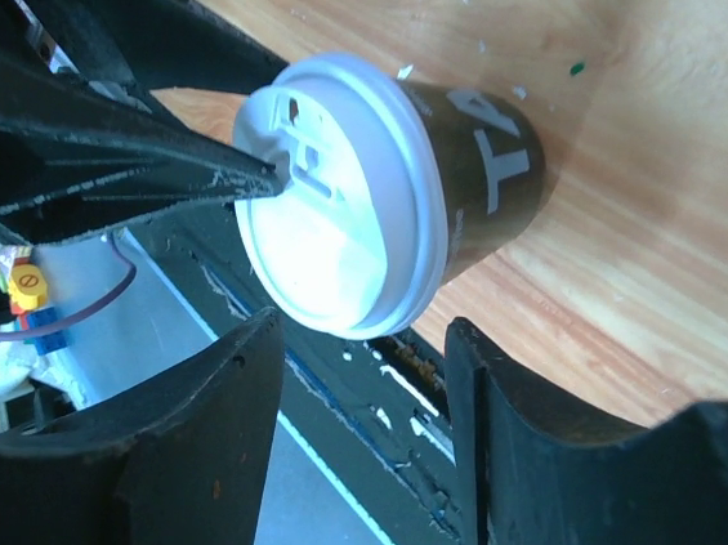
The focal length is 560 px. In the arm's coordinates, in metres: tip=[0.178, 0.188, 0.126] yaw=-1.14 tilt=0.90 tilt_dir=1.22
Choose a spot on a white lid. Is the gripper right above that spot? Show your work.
White lid: pixel (343, 237)
Spot straight below the gripper: (402, 304)
Error right in the picture ~ -0.016 m
Error up in the picture ~ 0.018 m
Picture right, in the arm's axes = (cos(yaw), sin(yaw)) = (cos(-1.14), sin(-1.14)) = (0.418, -0.909)
Picture up, in the arm's axes = (-sin(yaw), cos(yaw)) = (0.909, 0.418)
Move = error right * picture right + error up * picture up = -0.016 * (0.418, -0.909) + 0.018 * (0.909, 0.418) = (0.010, 0.022) m
Goal = tip + move = (0.178, 0.188) + (0.010, 0.022) = (0.188, 0.210) m
Length of the move = sqrt(0.010**2 + 0.022**2) = 0.024 m
Lined up (within 0.02 m)? 0.024 >= 0.02, so no
